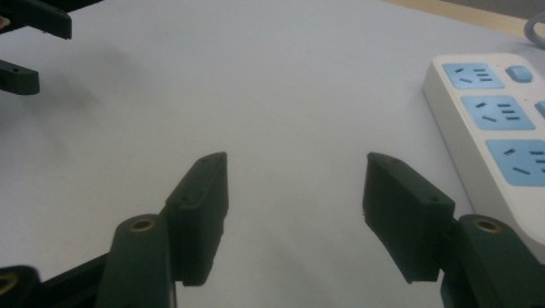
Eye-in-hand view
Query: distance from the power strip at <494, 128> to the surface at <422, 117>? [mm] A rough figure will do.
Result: roughly 57 millimetres
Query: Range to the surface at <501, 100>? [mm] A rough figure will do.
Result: roughly 188 millimetres
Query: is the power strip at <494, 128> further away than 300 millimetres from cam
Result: no
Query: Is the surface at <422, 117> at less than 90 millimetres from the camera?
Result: no
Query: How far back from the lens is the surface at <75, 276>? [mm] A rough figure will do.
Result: roughly 62 millimetres
